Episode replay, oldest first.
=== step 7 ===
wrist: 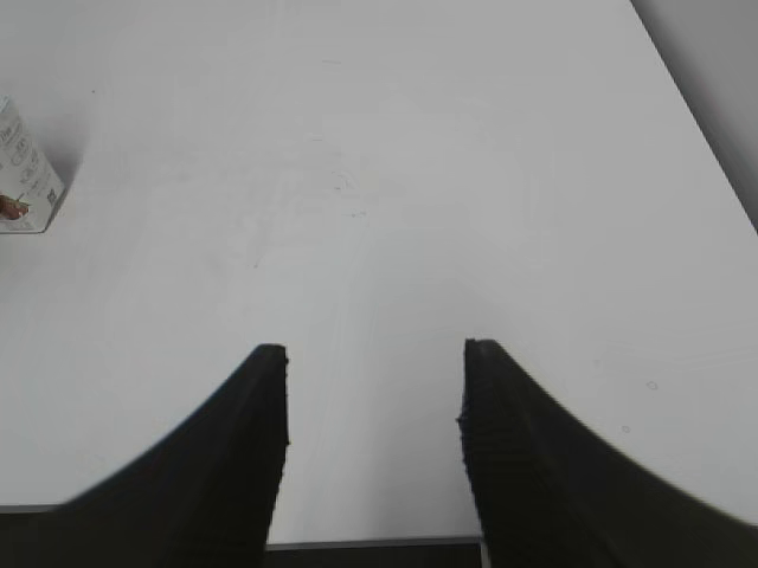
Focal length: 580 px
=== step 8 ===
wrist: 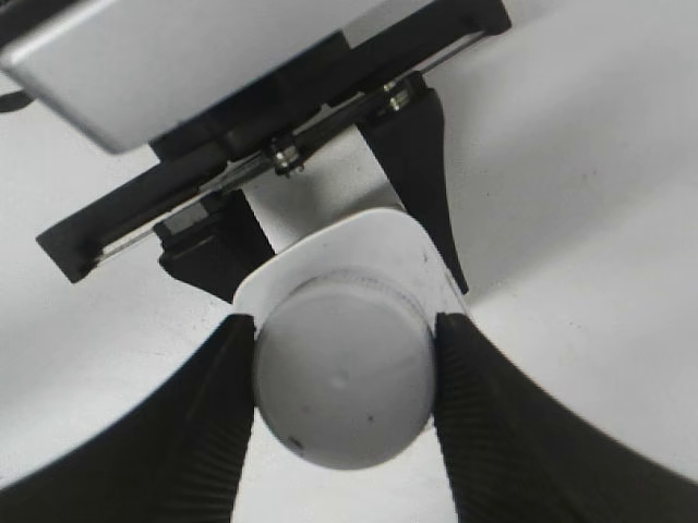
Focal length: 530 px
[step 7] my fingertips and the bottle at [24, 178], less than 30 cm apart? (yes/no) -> no
